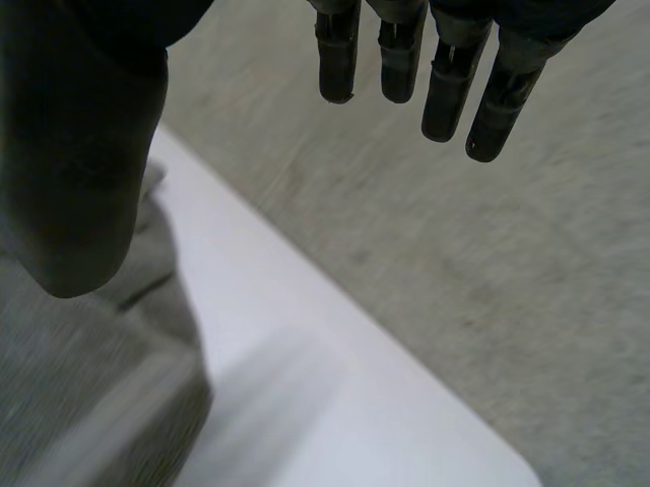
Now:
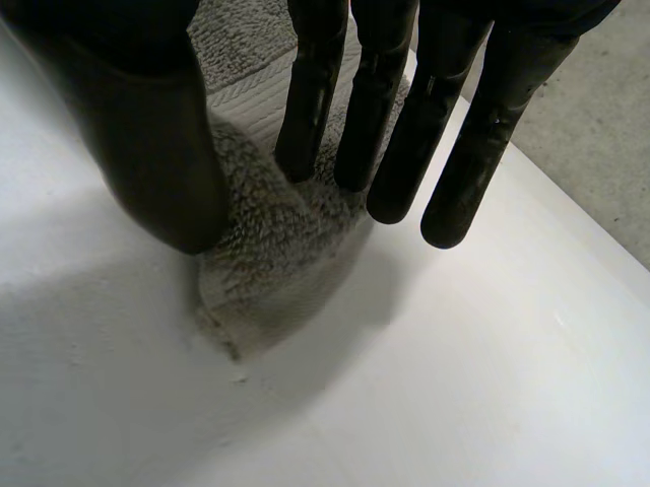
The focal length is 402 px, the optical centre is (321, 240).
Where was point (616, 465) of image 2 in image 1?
out of view
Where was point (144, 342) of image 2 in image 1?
out of view
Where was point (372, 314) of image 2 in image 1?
out of view
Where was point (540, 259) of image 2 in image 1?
[332, 445]
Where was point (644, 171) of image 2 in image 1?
[435, 319]
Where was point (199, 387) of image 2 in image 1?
out of view
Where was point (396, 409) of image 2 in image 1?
out of view
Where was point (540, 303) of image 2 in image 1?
out of view
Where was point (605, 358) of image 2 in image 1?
out of view
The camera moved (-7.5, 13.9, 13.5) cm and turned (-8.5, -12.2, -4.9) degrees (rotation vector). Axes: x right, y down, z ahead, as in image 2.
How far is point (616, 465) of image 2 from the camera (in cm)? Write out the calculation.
In image 1: out of view, so can't triangulate
Estimated depth ~ 17.8 cm
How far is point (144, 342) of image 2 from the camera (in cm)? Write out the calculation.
In image 1: out of view, so can't triangulate
Estimated depth ~ 10.8 cm
